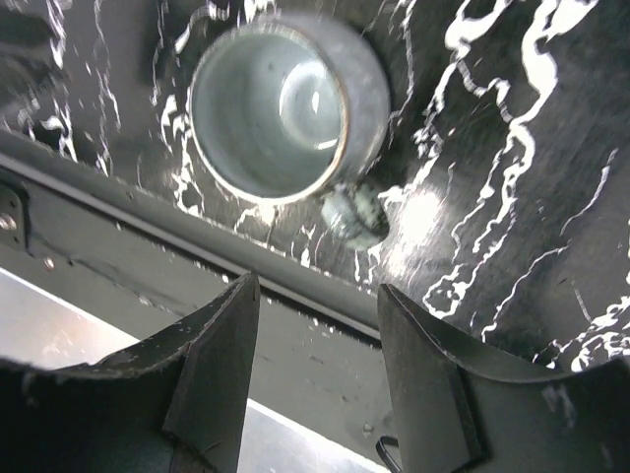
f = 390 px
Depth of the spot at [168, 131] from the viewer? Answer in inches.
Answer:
about 11.6 inches
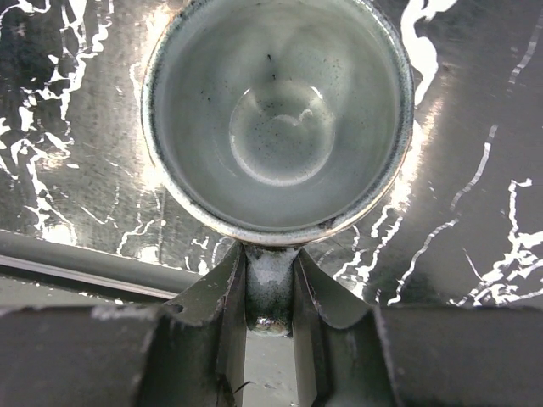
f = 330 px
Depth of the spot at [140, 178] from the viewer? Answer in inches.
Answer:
about 8.2 inches
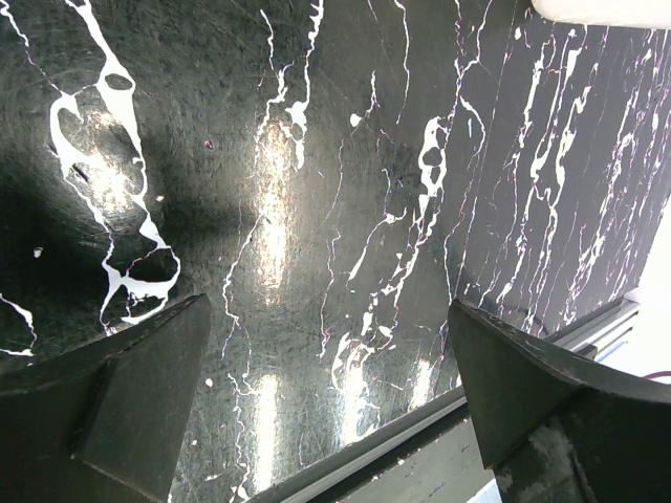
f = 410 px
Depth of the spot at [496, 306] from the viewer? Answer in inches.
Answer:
about 13.2 inches
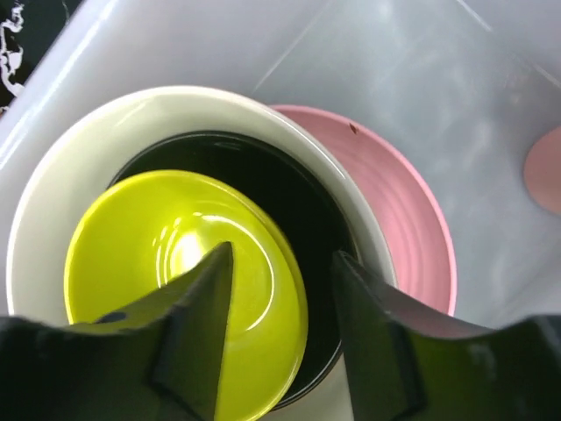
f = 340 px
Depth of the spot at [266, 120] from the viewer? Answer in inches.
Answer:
about 5.1 inches
